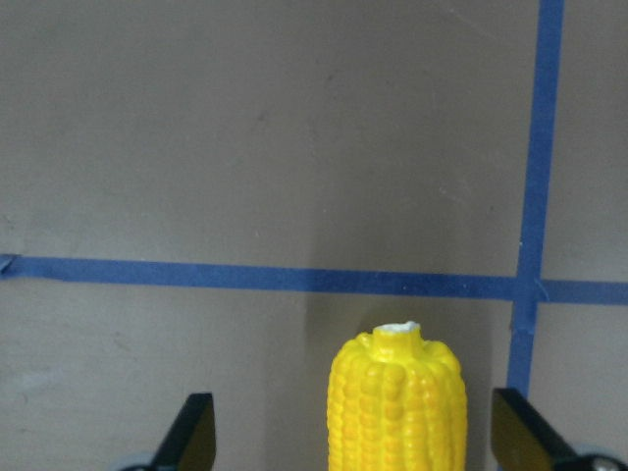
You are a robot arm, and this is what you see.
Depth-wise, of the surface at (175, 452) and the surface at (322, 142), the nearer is the surface at (175, 452).
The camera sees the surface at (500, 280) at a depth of 7.4 inches.
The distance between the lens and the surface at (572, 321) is 7.5 inches.
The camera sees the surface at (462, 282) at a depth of 7.4 inches.
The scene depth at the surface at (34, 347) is 7.6 inches.
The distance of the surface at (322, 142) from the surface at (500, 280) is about 3.7 inches.
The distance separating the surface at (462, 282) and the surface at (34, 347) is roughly 7.2 inches.
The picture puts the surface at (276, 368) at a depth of 7.6 inches.
